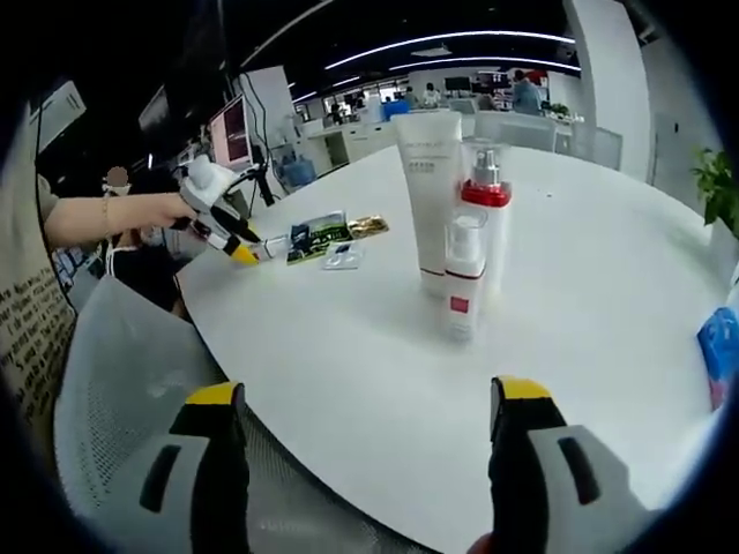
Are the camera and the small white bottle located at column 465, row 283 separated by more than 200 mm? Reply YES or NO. NO
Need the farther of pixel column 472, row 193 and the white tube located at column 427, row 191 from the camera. The white tube located at column 427, row 191
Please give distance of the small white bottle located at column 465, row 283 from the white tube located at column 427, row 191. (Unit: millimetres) About 84 mm
